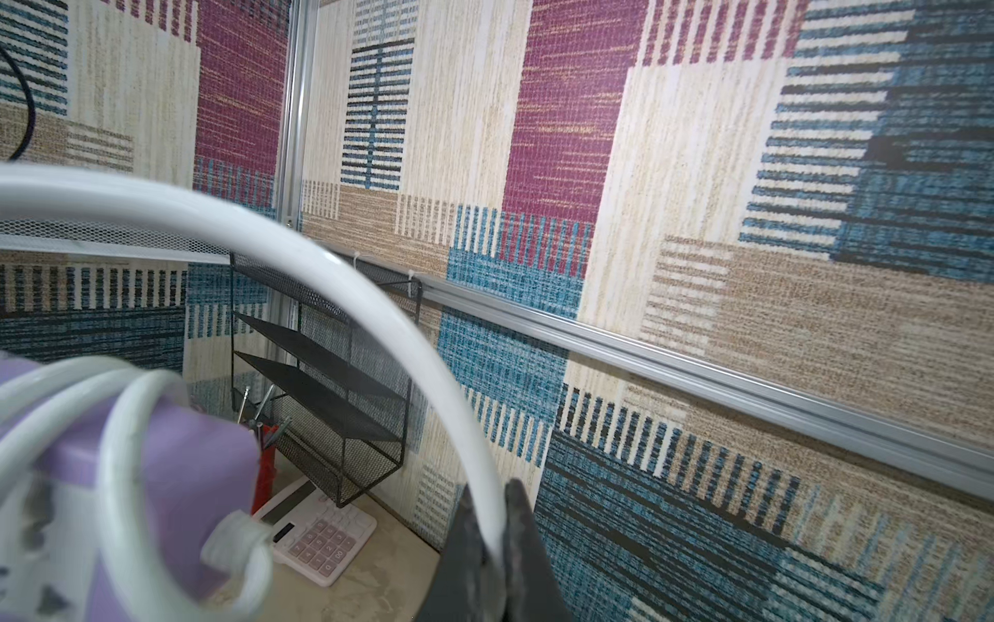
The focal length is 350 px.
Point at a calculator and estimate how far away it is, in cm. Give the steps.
Position in the image: (322, 534)
Edge pixels: (265, 504), (354, 557)
Size in the image = √((354 - 265)² + (557 - 504)²) = 104 px
Physical size ≈ 15.0 cm
Depth = focal length × physical size / size in the image = 350 × 15.0 / 104 = 50.5 cm
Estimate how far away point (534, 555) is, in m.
0.070
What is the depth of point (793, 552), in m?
0.339
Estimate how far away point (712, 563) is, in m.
0.376
